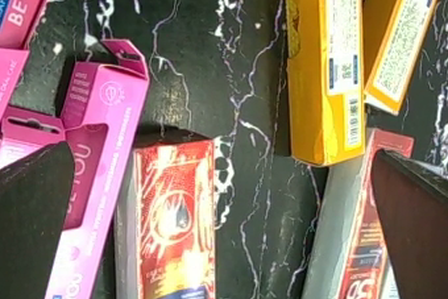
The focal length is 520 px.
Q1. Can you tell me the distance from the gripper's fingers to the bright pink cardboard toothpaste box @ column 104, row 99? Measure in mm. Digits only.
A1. 158

